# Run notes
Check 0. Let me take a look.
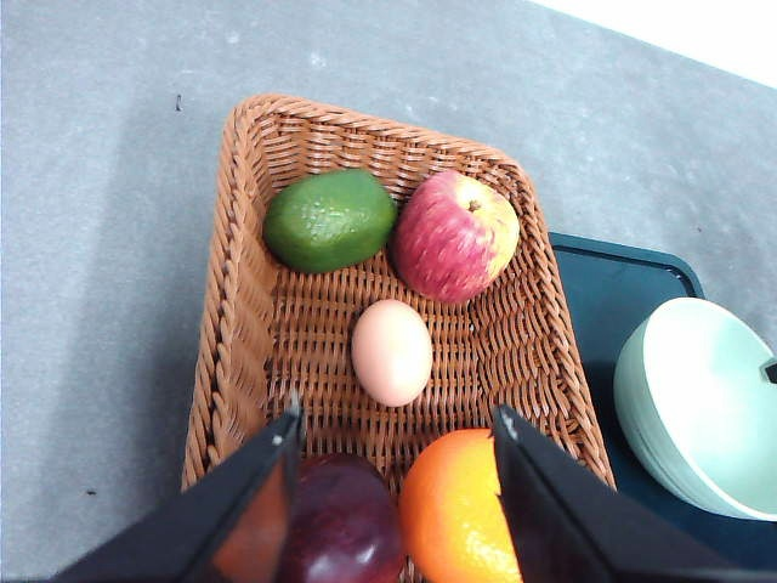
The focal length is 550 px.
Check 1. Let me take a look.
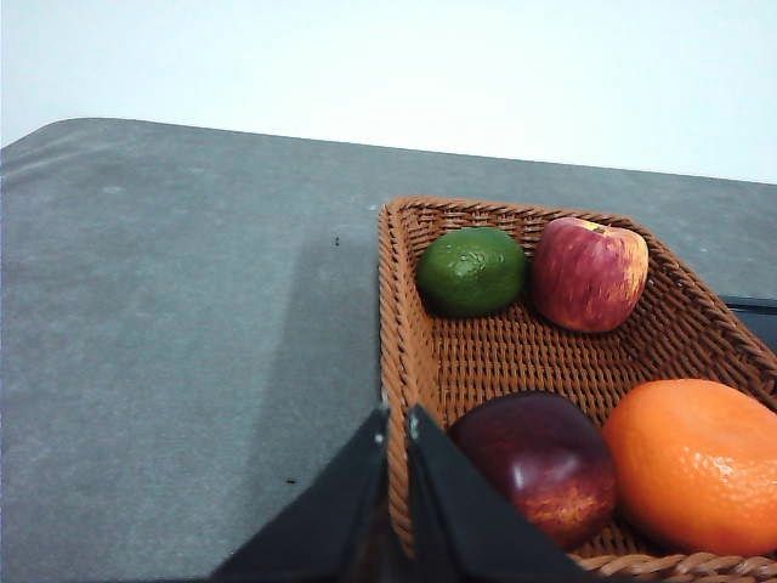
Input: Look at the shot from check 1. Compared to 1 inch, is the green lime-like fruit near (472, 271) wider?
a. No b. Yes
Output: b
